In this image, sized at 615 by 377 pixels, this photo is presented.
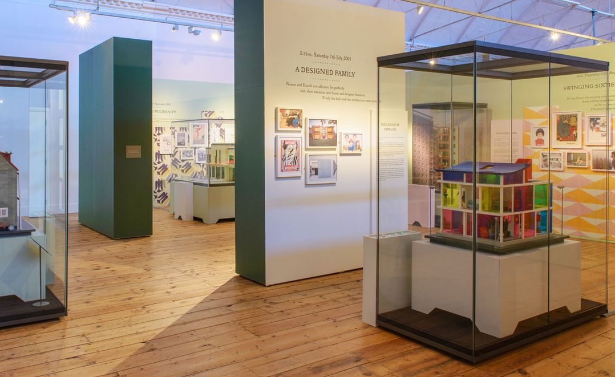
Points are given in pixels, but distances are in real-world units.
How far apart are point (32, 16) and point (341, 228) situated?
890 cm

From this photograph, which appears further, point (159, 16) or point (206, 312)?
point (159, 16)

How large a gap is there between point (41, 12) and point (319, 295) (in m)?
9.58

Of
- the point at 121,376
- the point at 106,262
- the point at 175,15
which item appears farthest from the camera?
the point at 175,15

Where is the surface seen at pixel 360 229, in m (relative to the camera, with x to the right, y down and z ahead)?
(0.67, 0.51, 6.64)

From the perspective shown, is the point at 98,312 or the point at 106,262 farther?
the point at 106,262

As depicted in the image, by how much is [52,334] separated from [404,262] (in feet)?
9.92

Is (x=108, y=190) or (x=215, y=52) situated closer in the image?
(x=108, y=190)

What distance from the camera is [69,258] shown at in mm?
7333

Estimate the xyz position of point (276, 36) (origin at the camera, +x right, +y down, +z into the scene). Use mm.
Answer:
(-339, -1692, 5826)

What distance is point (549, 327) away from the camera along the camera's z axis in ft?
14.2

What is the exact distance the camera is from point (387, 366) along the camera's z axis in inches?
148

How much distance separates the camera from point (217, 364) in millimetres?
3780

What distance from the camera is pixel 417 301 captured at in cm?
456

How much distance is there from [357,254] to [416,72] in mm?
2938

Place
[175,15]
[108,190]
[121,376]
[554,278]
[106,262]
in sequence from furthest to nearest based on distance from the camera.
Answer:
[175,15], [108,190], [106,262], [554,278], [121,376]

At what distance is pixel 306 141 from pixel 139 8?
8.50 metres

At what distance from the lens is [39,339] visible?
431cm

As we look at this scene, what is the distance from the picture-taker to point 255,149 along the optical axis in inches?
234

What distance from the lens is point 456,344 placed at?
154 inches

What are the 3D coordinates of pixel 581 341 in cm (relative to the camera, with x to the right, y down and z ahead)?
(218, 121, 427)

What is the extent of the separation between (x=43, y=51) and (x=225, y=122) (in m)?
4.22

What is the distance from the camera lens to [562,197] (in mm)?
4429
